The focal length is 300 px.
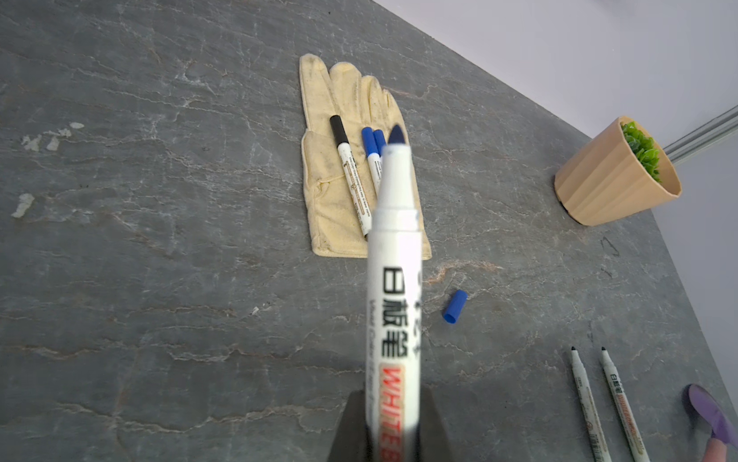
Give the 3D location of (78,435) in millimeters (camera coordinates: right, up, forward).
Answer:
(-164, -108, 176)

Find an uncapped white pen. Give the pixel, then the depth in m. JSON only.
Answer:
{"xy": [394, 299], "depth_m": 0.066}

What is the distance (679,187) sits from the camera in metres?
0.421

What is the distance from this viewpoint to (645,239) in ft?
1.903

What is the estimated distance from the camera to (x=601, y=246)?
0.495m

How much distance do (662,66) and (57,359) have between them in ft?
3.032

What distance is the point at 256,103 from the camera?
1.062ft

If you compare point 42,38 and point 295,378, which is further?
point 42,38

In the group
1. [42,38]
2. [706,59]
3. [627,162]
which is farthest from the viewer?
[706,59]

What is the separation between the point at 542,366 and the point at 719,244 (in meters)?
0.563

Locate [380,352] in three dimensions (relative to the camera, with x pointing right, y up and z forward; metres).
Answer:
(0.003, -0.026, 0.067)

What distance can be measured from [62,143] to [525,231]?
1.622ft

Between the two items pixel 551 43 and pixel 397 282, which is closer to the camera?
pixel 397 282

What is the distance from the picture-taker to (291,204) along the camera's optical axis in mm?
291

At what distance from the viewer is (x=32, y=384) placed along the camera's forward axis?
0.178 m

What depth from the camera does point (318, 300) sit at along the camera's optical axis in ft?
0.861

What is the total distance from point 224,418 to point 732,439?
642 mm

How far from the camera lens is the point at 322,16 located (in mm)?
435
